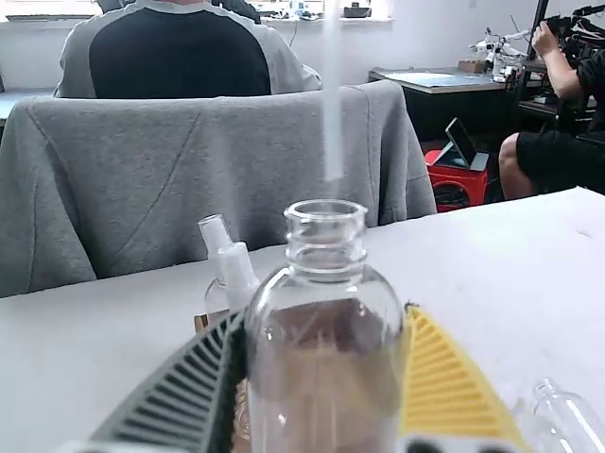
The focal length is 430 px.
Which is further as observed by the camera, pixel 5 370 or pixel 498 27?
pixel 498 27

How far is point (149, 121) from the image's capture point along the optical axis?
483 millimetres

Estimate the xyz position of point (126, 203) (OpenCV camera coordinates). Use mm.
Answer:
(-213, -29, 511)

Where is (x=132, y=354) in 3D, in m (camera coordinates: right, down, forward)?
(-0.159, 0.118, 0.398)

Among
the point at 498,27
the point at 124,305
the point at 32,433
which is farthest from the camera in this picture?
the point at 498,27

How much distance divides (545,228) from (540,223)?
0.016 meters

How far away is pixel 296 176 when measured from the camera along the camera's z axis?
56.9cm

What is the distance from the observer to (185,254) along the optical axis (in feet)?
1.817

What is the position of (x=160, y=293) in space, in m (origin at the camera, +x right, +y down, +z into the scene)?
(-0.163, 0.075, 0.485)

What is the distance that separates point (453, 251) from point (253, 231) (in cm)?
26.0

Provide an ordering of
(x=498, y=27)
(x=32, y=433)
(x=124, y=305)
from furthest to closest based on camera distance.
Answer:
1. (x=498, y=27)
2. (x=124, y=305)
3. (x=32, y=433)

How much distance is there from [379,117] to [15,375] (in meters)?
0.498

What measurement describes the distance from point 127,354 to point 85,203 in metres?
0.197

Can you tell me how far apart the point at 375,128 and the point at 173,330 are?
0.365 m

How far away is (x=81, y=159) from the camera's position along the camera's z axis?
47.4cm

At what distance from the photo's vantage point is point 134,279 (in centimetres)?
51.7

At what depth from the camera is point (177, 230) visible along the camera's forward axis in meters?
0.540

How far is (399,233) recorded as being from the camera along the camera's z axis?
56.3 centimetres

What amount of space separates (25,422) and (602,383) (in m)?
0.451

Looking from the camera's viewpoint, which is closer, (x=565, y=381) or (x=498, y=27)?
(x=565, y=381)

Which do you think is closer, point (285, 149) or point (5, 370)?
point (5, 370)

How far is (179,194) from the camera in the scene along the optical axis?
524 mm

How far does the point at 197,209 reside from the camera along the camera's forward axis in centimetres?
53.8
